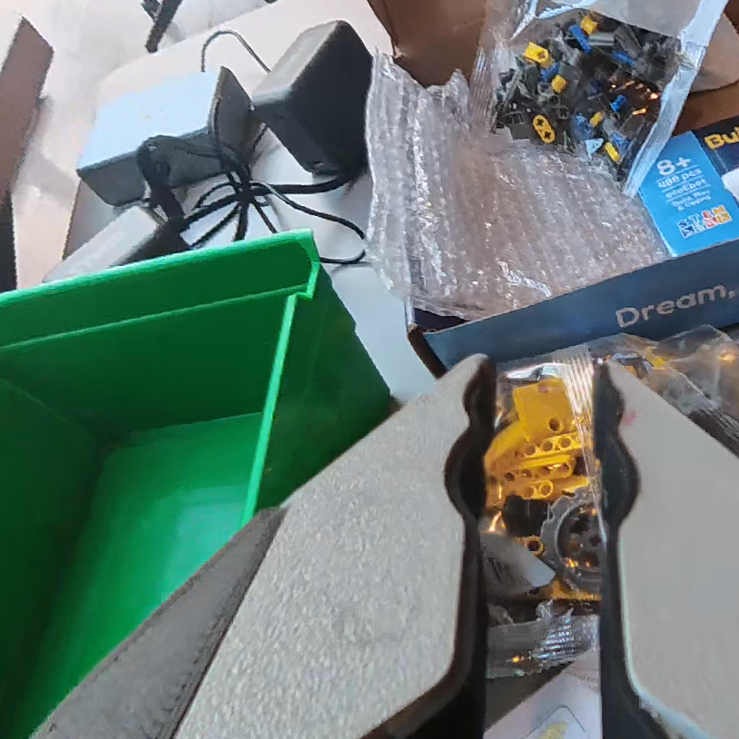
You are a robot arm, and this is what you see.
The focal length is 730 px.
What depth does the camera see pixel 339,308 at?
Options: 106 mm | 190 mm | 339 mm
339 mm
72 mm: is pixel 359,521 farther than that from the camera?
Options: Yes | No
Yes
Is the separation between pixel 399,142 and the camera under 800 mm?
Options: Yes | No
Yes
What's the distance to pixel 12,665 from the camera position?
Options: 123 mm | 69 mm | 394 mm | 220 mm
394 mm
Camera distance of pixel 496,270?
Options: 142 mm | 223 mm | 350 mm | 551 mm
350 mm
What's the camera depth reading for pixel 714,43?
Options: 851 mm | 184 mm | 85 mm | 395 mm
395 mm
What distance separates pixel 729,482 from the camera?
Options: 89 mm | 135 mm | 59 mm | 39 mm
89 mm
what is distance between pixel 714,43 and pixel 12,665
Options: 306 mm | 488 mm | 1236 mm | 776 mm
488 mm
